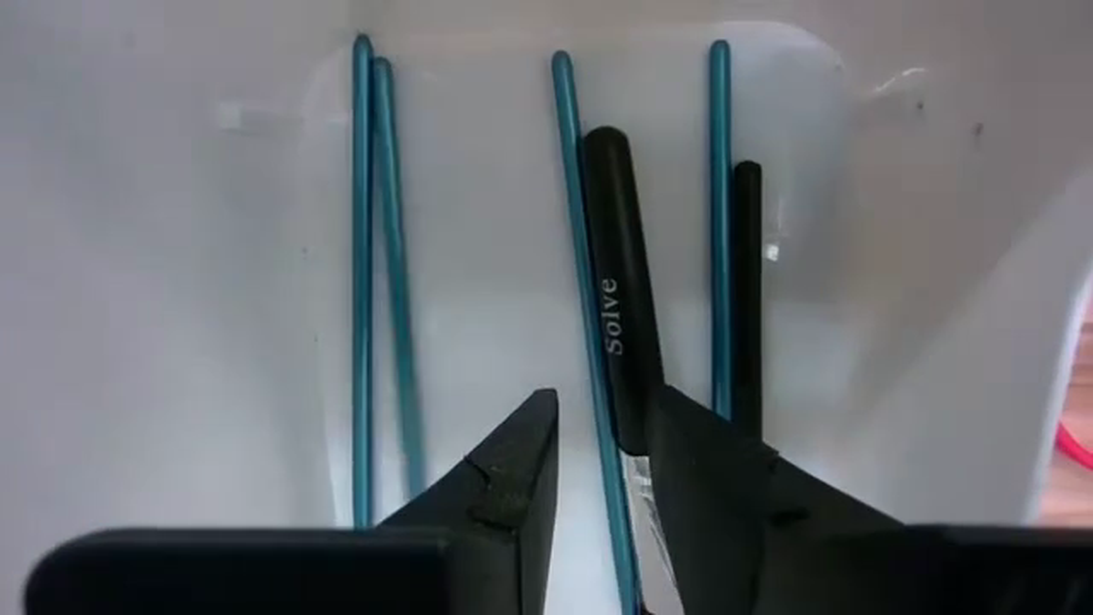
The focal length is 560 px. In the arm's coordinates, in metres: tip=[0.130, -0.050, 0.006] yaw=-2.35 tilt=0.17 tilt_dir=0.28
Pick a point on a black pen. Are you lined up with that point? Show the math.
Black pen: pixel (617, 292)
Where the gripper would land: (605, 388)
Error right in the picture ≈ 0.002 m
Error up in the picture ≈ 0.021 m
Picture right, in the arm's axes = (cos(yaw), sin(yaw)) = (cos(-2.35), sin(-2.35)) = (-0.703, -0.711)
Picture up, in the arm's axes = (-sin(yaw), cos(yaw)) = (0.711, -0.703)
Move = error right × picture right + error up × picture up = 0.002 × (-0.703, -0.711) + 0.021 × (0.711, -0.703) = (0.014, -0.016) m
Goal = tip + move = (0.130, -0.050) + (0.014, -0.016) = (0.144, -0.066) m
Distance to move = √(0.014² + (-0.016)²) = 0.021 m
Lined up (within 0.02 m)? 0.021 ≥ 0.02, so no
